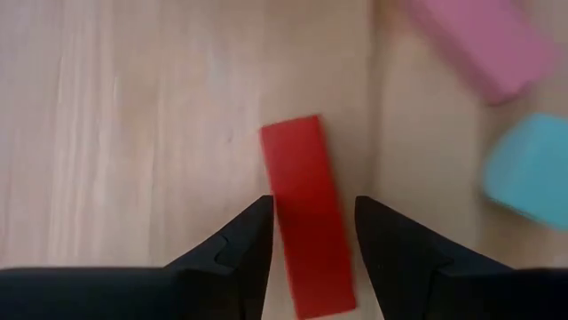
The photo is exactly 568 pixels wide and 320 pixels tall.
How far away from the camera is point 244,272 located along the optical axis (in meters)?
0.07

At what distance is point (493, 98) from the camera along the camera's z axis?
0.12 meters

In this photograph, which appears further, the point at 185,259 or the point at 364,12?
the point at 364,12

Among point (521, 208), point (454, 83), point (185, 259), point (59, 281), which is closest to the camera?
point (59, 281)

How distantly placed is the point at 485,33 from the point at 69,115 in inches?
7.05

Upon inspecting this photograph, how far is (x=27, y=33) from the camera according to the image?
131 millimetres

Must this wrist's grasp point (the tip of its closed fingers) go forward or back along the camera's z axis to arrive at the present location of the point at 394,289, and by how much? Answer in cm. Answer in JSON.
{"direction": "back", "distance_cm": 3.5}

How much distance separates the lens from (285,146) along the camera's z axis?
0.363 ft

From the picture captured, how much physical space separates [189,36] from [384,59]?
0.09m

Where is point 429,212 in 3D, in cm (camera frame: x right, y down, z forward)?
(6.1, 2.1, 12.2)

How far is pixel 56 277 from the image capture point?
36 millimetres

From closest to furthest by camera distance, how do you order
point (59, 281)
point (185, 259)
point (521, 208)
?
1. point (59, 281)
2. point (185, 259)
3. point (521, 208)

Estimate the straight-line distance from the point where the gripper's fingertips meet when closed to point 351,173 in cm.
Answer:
2.7

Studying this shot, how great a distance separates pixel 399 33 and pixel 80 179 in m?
0.16

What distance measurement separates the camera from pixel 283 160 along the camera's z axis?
110mm

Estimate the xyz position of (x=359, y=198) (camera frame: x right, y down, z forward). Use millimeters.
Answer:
(26, 13, 103)

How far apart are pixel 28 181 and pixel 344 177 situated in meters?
0.14

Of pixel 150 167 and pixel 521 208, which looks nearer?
pixel 521 208

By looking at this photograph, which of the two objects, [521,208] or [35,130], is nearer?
[521,208]

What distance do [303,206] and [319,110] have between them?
4.3 cm

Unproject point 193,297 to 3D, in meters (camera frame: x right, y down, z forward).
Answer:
(-0.014, 0.020, 0.042)

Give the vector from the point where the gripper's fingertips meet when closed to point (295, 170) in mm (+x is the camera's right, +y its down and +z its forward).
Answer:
(-7, -16, 1)

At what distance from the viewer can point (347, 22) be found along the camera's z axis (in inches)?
5.02

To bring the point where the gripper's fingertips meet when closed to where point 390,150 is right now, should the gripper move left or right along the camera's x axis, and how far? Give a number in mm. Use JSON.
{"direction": "right", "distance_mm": 35}

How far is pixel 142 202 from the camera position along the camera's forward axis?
12.6 centimetres

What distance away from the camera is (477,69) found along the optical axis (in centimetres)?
11.1

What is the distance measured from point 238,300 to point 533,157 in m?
0.11
